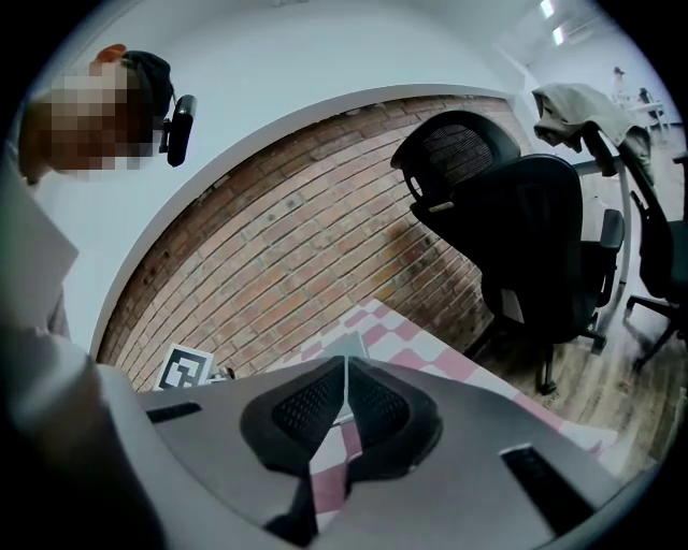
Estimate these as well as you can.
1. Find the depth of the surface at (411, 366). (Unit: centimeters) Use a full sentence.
The range from the camera to the surface at (411, 366) is 24.3 cm.
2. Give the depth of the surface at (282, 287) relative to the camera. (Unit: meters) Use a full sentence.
The z-distance from the camera to the surface at (282, 287) is 0.552 m.
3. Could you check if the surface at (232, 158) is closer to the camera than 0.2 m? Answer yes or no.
no
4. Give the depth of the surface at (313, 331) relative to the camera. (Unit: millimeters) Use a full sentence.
The surface at (313, 331) lies at roughly 586 mm from the camera.
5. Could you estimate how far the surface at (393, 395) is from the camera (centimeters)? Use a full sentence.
The camera is separated from the surface at (393, 395) by 6.2 cm.
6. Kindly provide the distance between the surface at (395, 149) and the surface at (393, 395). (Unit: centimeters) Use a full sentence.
distance from the surface at (395, 149) to the surface at (393, 395) is roughly 80.9 cm
